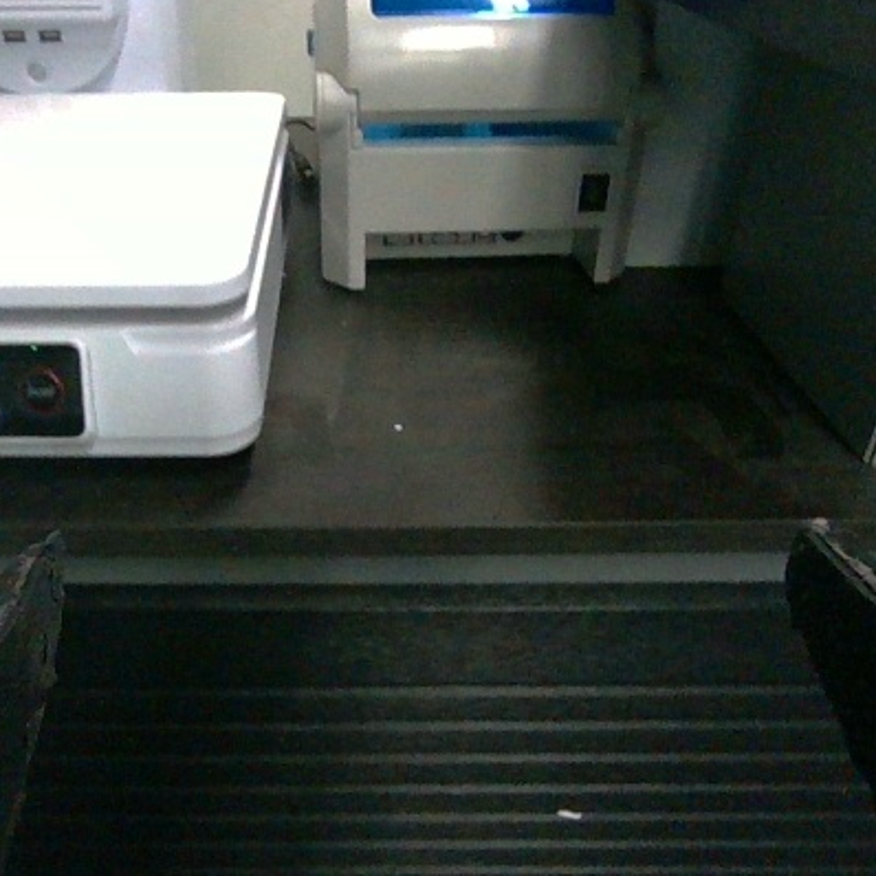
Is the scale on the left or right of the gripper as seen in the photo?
Left.

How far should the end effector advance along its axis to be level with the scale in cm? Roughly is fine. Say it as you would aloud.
Twenty centimetres.

